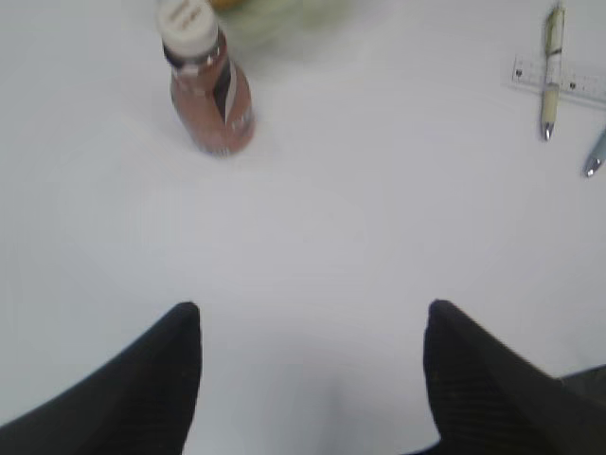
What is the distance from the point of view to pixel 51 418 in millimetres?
70

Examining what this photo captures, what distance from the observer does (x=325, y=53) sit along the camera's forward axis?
1.447ft

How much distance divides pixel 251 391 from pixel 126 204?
7.23 inches

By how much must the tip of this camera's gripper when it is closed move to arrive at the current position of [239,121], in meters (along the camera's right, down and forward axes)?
(-0.051, -0.099, 0.230)

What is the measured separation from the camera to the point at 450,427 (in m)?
0.10

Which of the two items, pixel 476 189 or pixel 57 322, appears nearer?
pixel 57 322

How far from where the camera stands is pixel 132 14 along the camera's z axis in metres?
0.44

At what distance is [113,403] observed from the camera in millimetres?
75

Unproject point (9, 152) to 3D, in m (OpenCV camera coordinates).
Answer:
(-0.249, -0.050, 0.399)

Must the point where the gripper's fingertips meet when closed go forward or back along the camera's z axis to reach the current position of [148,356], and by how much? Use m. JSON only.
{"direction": "back", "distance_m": 0.031}

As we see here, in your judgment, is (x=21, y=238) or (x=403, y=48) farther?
(x=403, y=48)

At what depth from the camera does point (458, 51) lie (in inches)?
17.73

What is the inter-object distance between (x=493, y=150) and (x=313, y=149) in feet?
0.54

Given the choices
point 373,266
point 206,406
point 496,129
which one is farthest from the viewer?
point 496,129

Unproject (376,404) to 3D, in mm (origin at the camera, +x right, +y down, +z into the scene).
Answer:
(58, 152, 371)

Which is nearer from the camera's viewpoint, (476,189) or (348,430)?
(348,430)

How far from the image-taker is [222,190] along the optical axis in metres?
0.40

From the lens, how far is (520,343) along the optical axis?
39.1 centimetres

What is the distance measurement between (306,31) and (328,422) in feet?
1.13

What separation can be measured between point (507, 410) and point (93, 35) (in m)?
0.46

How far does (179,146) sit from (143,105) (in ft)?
0.17

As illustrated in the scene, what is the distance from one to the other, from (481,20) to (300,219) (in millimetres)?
269

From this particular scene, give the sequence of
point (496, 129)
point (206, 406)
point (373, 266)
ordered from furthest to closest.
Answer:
point (496, 129)
point (373, 266)
point (206, 406)

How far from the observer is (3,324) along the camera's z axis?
36.6 cm

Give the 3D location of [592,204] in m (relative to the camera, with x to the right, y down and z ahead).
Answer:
(0.259, -0.007, 0.423)

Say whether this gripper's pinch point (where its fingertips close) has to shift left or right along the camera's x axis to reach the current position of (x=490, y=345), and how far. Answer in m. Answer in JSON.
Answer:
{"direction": "right", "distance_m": 0.035}

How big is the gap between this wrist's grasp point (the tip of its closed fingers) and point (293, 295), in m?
0.27
